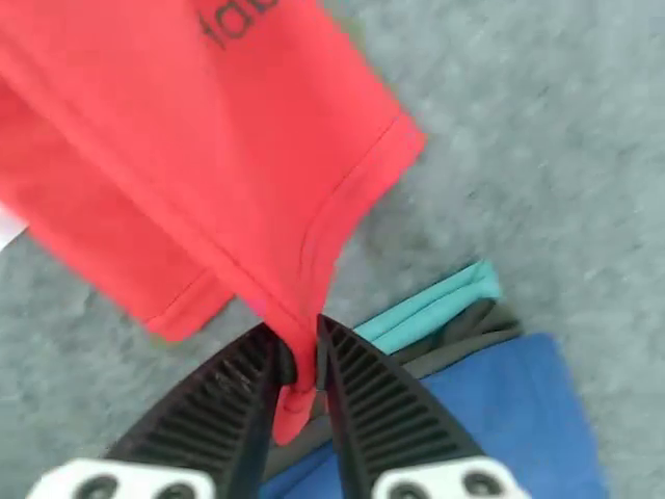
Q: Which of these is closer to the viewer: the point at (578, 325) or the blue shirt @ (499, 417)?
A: blue shirt @ (499, 417)
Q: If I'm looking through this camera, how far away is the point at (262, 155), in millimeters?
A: 175
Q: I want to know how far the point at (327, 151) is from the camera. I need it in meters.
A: 0.184
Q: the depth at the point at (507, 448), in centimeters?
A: 19.6
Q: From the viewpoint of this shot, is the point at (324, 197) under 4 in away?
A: no
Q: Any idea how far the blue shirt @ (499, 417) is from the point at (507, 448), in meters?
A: 0.013
